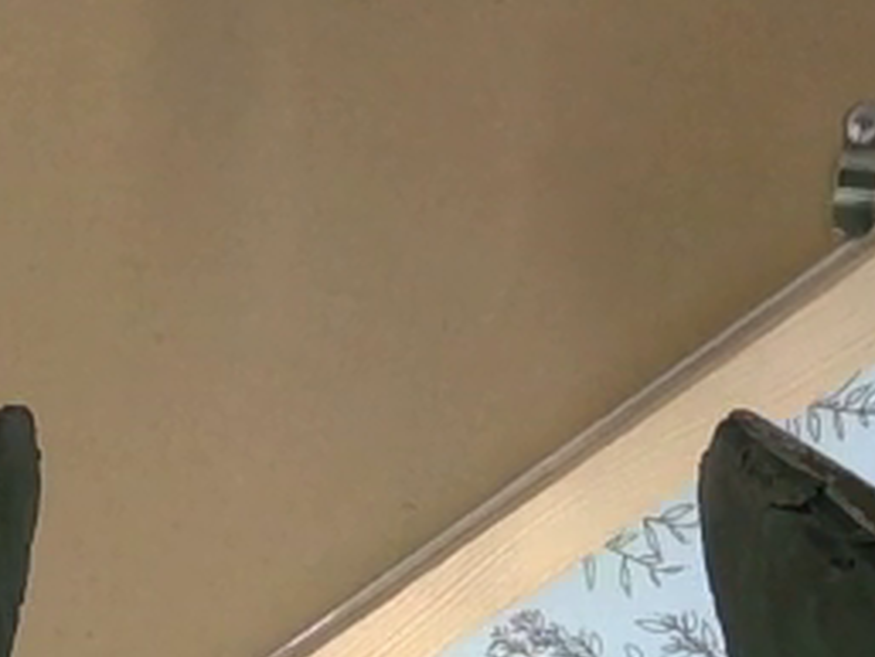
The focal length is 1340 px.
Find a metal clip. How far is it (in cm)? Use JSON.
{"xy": [859, 171], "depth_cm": 24.0}
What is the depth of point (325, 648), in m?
0.281
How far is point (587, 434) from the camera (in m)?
0.263
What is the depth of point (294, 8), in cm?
26.3
